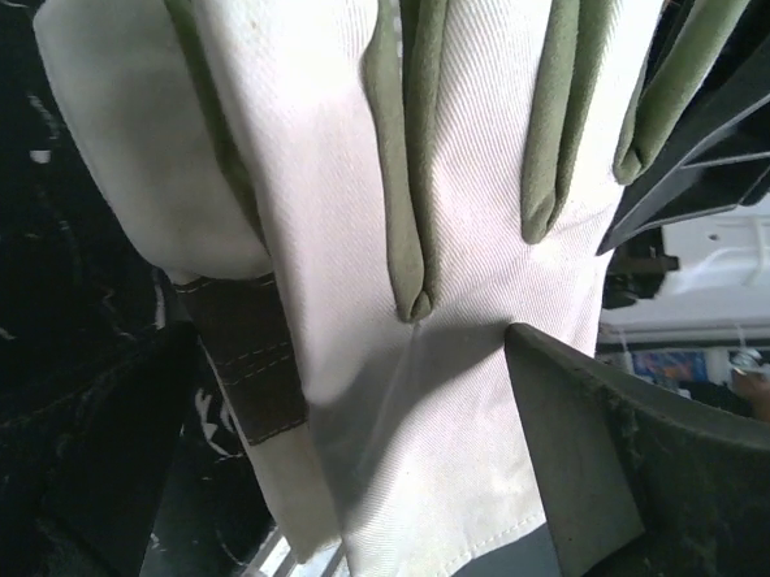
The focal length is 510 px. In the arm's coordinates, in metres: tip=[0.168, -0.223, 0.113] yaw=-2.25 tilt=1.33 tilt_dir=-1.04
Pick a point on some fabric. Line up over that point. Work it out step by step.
Fabric: at (124, 83)
Spot straight below the gripper: (350, 333)
Offset right in the image ~ -0.080 m
Offset up in the image ~ 0.034 m
Image right, in the arm's axes = (cos(yaw), sin(yaw)) = (cos(-2.25), sin(-2.25)) = (-0.628, -0.778)
Image up, in the arm's axes = (-sin(yaw), cos(yaw)) = (0.778, -0.628)
Move = offset right * image right + offset up * image up = -0.080 * (-0.628, -0.778) + 0.034 * (0.778, -0.628) = (0.077, 0.041) m
Target = tip + move = (0.168, -0.223) + (0.077, 0.041) = (0.245, -0.182) m
Distance to move = sqrt(0.077**2 + 0.041**2) = 0.087 m
Lined up already (within 0.02 m)? 0.087 >= 0.02, so no
